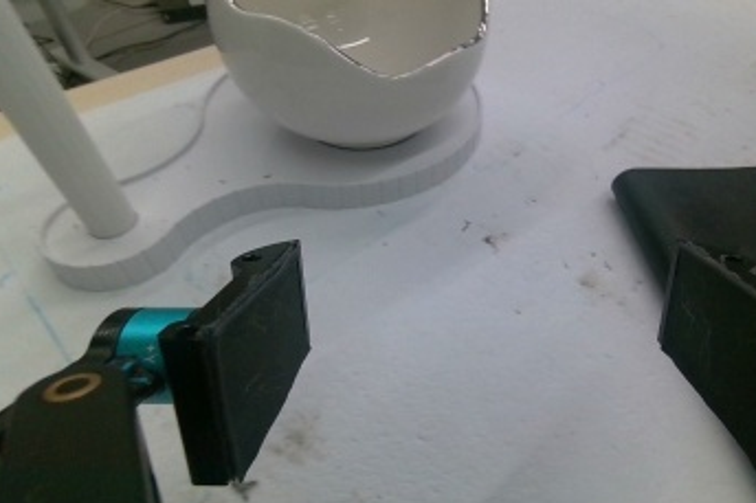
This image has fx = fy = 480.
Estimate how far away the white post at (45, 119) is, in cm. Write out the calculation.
Physical size ≈ 2.0 cm
Edges: (21, 134), (70, 105)
Apparent size = √((70 - 21)² + (134 - 105)²) = 57 px
Distance = focal length × physical size / apparent size = 480 × 2.0 / 57 = 16.8 cm
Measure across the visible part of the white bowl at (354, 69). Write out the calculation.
Physical size ≈ 11.5 cm
Edges: (231, 73), (475, 73)
Apparent size = 475 - 231 = 244 px
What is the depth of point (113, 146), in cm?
25.8
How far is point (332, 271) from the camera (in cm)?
22.0
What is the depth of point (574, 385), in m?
0.188
